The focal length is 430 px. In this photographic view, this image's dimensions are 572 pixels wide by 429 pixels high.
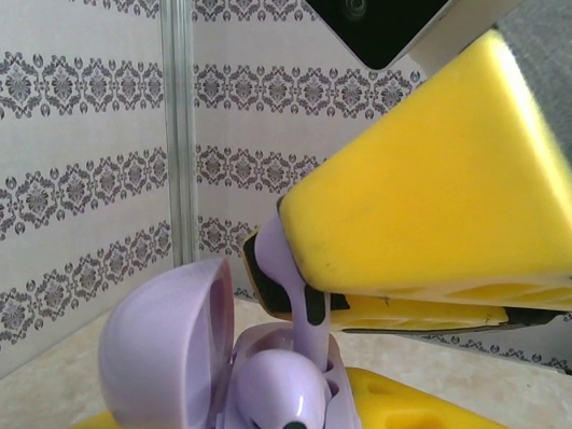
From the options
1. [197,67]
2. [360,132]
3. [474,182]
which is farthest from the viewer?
[197,67]

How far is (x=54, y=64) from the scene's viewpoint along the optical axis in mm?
522

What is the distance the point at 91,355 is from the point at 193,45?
1.650 ft

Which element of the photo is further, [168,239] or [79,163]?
[168,239]

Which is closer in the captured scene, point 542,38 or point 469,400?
point 542,38

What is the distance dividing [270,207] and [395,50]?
2.001 feet

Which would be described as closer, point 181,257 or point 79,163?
point 79,163

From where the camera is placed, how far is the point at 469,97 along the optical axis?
0.06 meters

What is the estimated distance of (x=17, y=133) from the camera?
48.9cm

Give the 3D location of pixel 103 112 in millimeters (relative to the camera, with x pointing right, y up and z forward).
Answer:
(-258, 144, 605)

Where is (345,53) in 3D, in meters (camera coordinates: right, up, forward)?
(0.086, 0.234, 0.627)

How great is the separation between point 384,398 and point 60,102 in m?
0.58

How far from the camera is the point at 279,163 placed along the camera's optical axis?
71.2cm

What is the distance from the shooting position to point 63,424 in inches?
17.17

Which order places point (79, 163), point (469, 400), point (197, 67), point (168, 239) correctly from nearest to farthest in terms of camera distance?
point (469, 400)
point (79, 163)
point (197, 67)
point (168, 239)

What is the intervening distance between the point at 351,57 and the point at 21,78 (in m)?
0.43

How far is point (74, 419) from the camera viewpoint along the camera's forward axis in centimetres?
44.3

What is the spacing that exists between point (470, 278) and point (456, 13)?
0.344ft

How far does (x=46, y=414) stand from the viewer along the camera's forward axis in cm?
44.9

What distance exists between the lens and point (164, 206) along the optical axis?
766mm

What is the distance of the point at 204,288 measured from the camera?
0.07 meters

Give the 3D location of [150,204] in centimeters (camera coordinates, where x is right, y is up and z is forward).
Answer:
(-23.3, 1.7, 72.9)

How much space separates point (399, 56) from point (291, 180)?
1.890 feet
